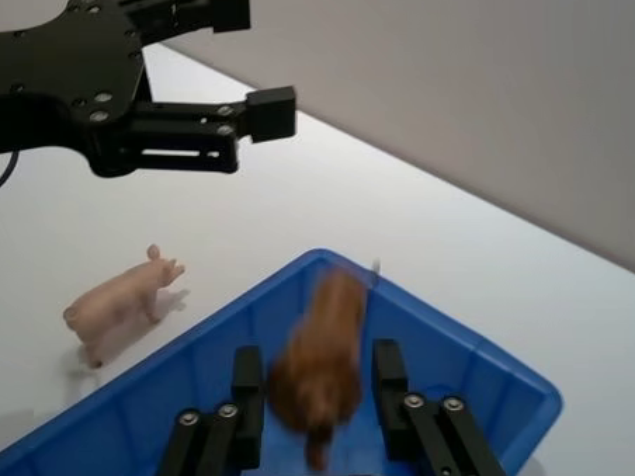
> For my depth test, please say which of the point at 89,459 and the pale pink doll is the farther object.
The pale pink doll.
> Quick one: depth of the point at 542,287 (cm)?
46.5 cm.
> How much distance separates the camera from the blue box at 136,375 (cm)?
28.9 cm.
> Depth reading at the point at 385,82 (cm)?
59.9 cm.
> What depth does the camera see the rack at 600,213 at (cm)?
Not in view.
